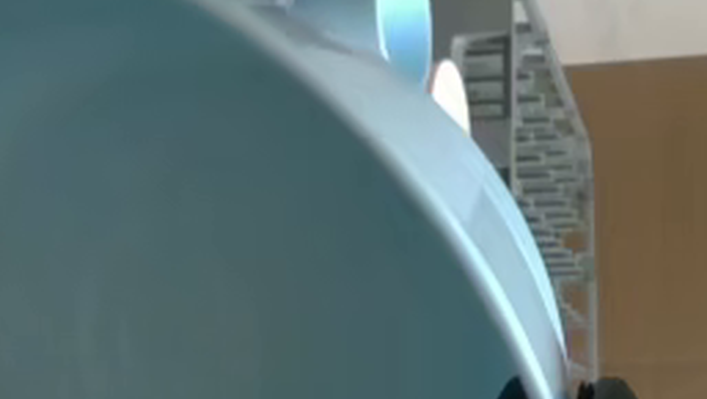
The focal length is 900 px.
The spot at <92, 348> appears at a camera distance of 0.139 m.
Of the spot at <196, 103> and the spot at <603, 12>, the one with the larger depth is the spot at <603, 12>.
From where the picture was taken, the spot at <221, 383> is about 0.136 m away.
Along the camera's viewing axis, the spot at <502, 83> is 0.605 m out.
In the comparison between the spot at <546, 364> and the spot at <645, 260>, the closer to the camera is the spot at <546, 364>.
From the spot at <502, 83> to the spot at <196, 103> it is 0.505 m.
